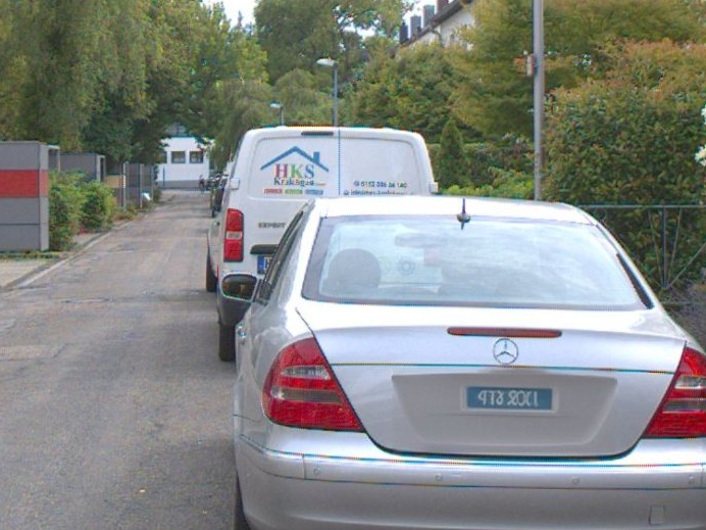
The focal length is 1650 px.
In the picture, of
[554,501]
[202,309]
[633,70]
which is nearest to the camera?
[554,501]

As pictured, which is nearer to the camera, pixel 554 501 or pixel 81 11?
pixel 554 501

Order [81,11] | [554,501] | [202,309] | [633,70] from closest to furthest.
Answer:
1. [554,501]
2. [633,70]
3. [202,309]
4. [81,11]

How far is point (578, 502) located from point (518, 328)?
0.57 meters

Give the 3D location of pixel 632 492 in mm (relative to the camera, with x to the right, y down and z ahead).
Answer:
(916, 710, 5510)

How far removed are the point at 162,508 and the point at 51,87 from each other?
43.3 m

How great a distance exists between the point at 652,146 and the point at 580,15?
154 inches

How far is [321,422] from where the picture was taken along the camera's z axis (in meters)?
5.48

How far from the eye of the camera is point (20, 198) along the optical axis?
34566 mm

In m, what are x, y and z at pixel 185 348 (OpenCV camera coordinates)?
(-1.54, 0.73, 15.08)

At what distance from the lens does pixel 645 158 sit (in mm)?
15357

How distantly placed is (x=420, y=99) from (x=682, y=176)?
795 inches

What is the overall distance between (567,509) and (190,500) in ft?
9.80

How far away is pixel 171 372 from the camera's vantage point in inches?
523

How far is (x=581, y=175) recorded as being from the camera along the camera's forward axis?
15168 mm

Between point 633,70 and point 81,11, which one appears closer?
point 633,70

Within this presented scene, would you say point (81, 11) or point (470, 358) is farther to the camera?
point (81, 11)

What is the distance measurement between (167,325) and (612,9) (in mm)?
6107

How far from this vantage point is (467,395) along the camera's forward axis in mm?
5497

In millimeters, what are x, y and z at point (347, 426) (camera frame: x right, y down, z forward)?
(-20, 506, 5495)

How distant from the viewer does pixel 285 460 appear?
216 inches

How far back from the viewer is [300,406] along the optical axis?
5.56 meters

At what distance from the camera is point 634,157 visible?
15.1 m
